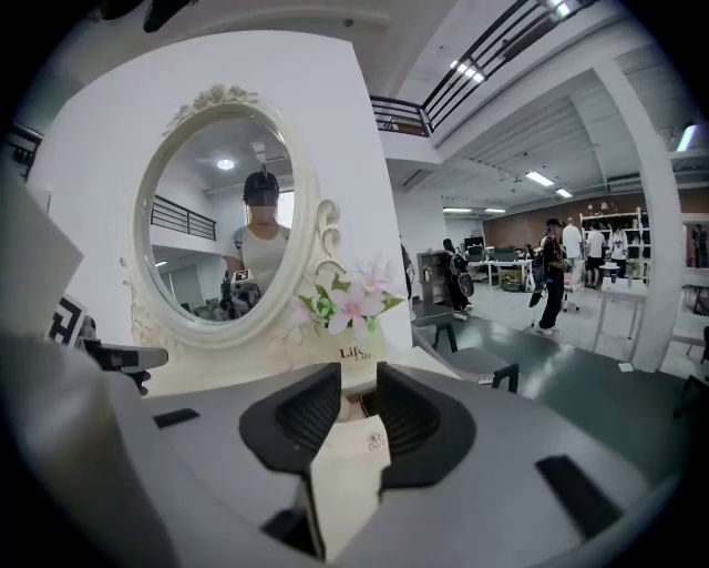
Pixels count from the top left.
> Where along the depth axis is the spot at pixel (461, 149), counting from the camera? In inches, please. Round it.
The depth is 68 inches.
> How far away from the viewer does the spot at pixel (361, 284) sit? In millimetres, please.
Looks like 209 millimetres.
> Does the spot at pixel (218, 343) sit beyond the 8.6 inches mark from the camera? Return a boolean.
true
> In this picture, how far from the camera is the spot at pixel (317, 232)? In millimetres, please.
About 336 millimetres from the camera.
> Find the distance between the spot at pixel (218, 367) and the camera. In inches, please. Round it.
It's roughly 12 inches from the lens.
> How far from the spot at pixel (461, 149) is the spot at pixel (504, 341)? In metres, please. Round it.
Straight line: 2.57 metres.
